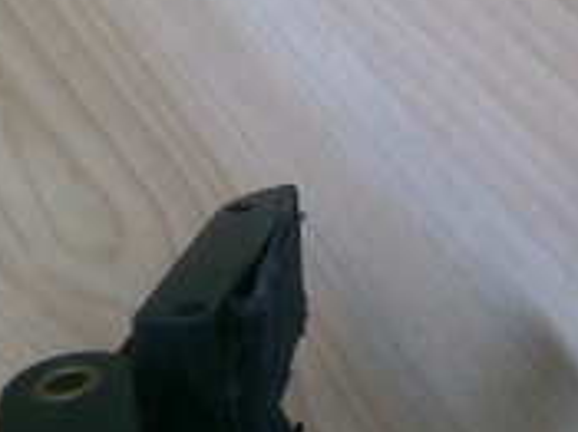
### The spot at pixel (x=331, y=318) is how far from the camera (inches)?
Depth: 4.8 inches.

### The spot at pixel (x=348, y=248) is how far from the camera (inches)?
Depth: 4.9 inches.

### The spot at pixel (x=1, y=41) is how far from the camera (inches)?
Depth: 5.4 inches.

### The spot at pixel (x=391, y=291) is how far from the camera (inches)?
Depth: 4.8 inches.

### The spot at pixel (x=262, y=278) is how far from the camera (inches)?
Depth: 3.1 inches.

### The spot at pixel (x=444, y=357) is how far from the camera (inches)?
Depth: 4.7 inches.

